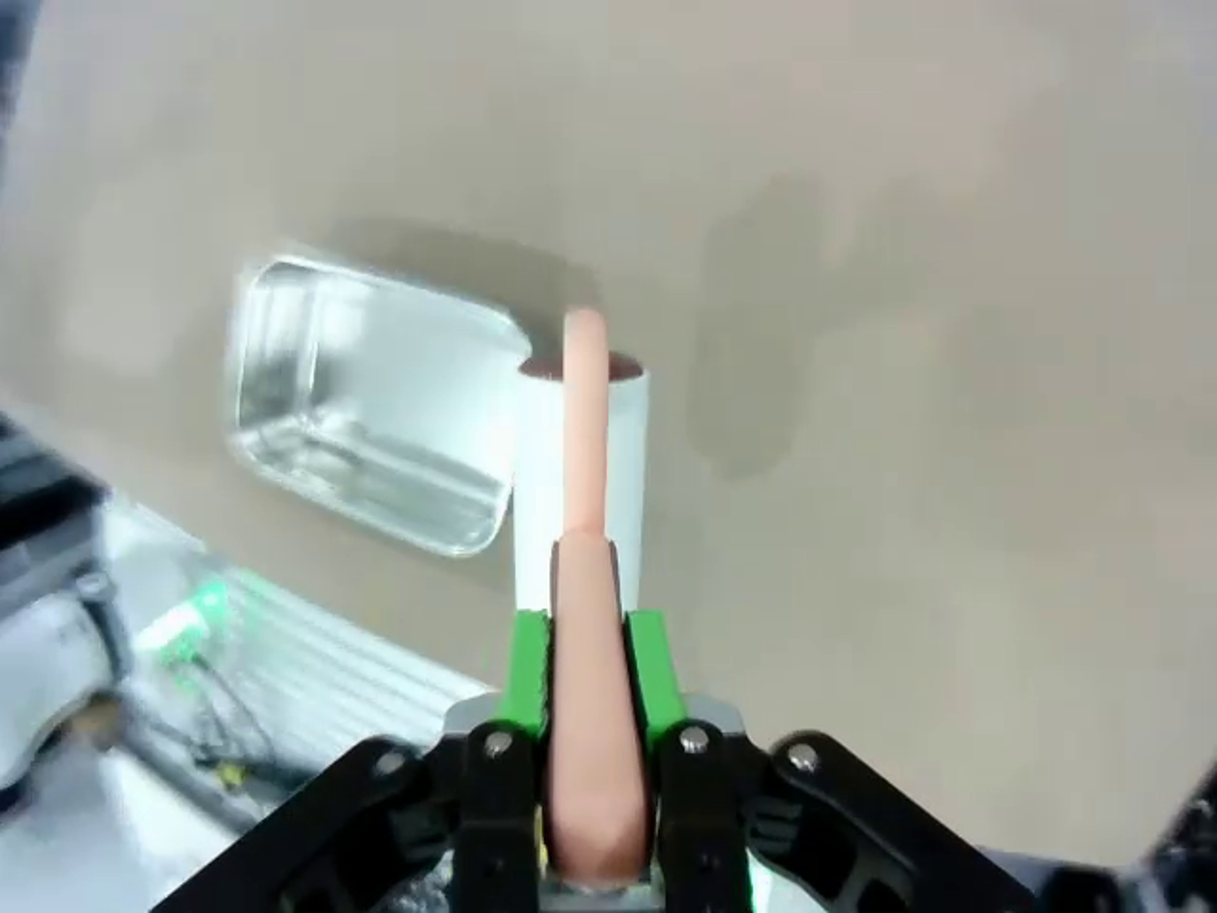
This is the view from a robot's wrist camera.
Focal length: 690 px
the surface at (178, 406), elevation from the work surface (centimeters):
0
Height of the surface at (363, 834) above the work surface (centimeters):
28
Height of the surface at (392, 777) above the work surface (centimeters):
27
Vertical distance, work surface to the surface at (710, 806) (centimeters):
26
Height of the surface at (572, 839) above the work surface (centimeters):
27
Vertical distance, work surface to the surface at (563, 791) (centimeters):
26
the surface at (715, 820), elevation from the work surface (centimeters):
27
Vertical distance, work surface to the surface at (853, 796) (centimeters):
26
